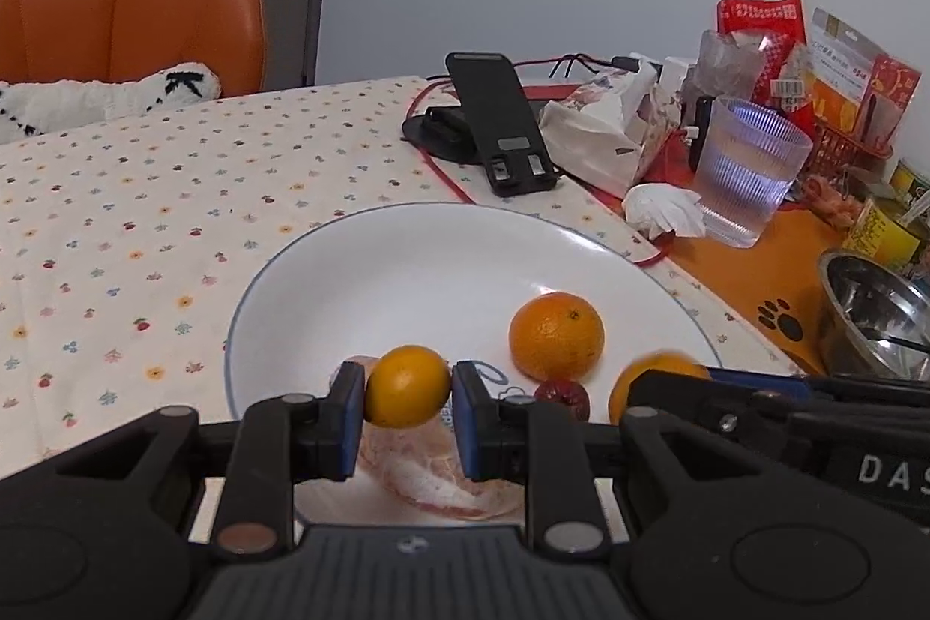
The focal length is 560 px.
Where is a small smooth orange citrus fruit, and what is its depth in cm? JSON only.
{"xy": [556, 335], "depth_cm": 22.4}
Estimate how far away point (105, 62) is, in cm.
65.1
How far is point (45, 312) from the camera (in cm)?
23.3
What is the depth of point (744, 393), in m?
0.125
